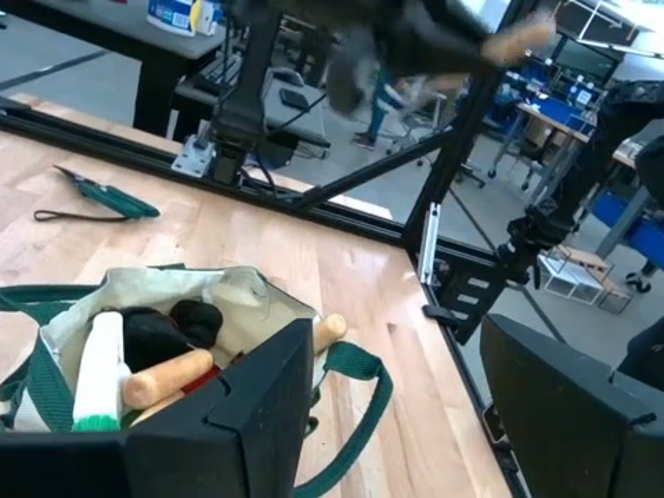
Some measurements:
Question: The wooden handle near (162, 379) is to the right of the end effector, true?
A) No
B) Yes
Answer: A) No

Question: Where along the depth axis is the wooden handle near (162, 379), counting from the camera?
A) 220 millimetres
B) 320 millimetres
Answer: A) 220 millimetres

